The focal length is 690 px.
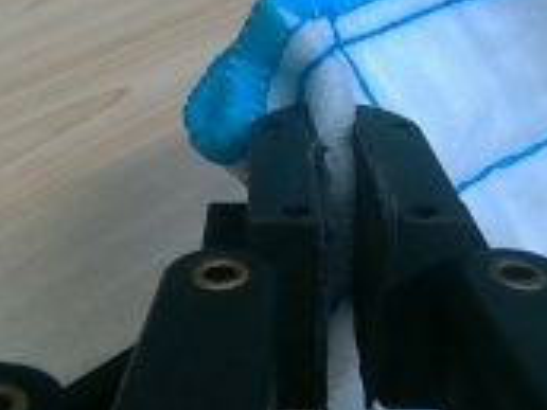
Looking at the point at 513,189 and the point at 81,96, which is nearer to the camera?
the point at 513,189

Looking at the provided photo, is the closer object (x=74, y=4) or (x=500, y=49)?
(x=500, y=49)

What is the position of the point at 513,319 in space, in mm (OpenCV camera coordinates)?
(22, 10, 64)

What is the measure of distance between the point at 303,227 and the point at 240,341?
1.9 cm

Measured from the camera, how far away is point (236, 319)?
6.6cm

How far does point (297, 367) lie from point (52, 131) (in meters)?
0.146

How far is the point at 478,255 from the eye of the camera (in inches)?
2.90

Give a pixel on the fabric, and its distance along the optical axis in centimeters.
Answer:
[526,96], 11.8 centimeters

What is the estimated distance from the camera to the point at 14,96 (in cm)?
20.7

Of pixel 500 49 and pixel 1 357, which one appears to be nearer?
pixel 500 49

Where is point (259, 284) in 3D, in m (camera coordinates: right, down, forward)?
(-0.001, 0.008, 0.070)

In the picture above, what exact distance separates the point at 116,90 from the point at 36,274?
65mm

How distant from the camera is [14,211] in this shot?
0.189m

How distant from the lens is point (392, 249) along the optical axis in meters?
0.077

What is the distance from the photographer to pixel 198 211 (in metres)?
0.198

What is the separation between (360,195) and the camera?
0.303 ft

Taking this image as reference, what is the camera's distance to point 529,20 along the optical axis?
11.6 centimetres
